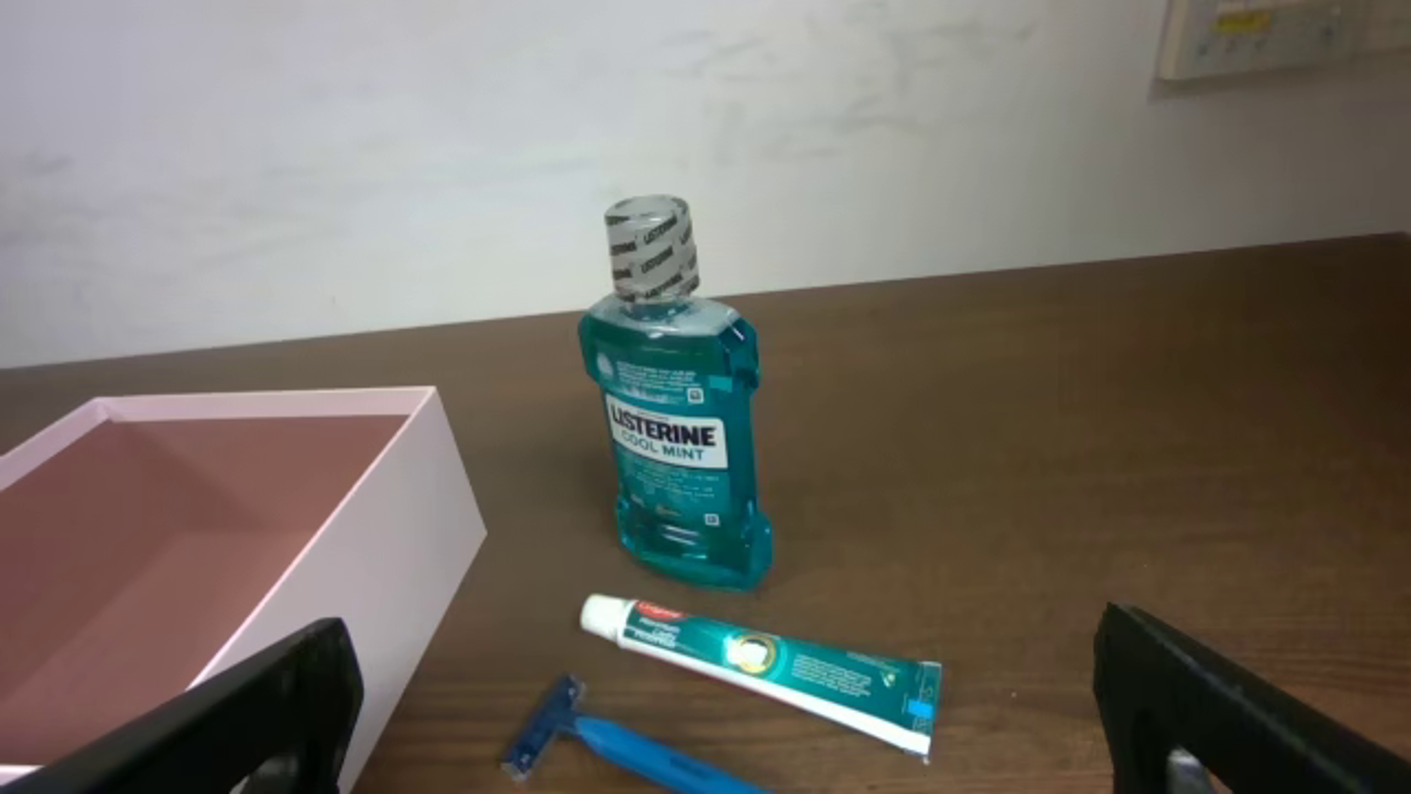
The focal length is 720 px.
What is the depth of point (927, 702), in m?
0.26
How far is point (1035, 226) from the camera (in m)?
0.58
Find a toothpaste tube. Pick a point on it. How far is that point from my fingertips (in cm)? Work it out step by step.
Where the fingertips would meet: at (697, 657), depth ≈ 9.5 cm
Toothpaste tube: at (874, 693), depth ≈ 26.1 cm
Forward = object depth − fingertip depth = 26.1 − 9.5 = 16.6 cm
Right of the fingertips ≈ 6.4 cm
Down from the fingertips ≈ 7.5 cm
Distance = √(forward² + right² + down²) = √(16.6² + 6.4² + 7.5²) = 19.3 cm
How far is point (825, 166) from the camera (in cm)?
56.5
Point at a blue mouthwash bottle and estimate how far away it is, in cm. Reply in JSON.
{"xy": [669, 342], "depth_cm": 26.2}
